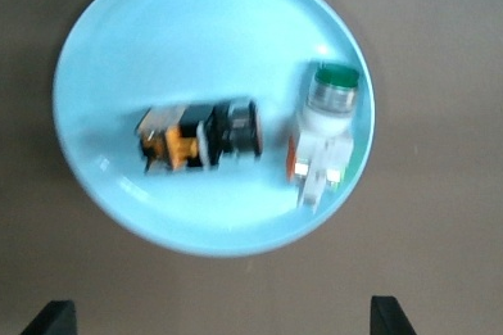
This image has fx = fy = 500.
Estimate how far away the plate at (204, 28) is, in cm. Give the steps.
True size: about 18.5 cm
Edges: (54, 106), (374, 106)
Apparent size = 374 - 54 = 320 px
Distance from the camera = focal length * true size / apparent size = 500 * 18.5 / 320 = 28.9 cm
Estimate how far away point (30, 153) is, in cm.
32.0
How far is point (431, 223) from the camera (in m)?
0.328
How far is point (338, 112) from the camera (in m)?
0.270
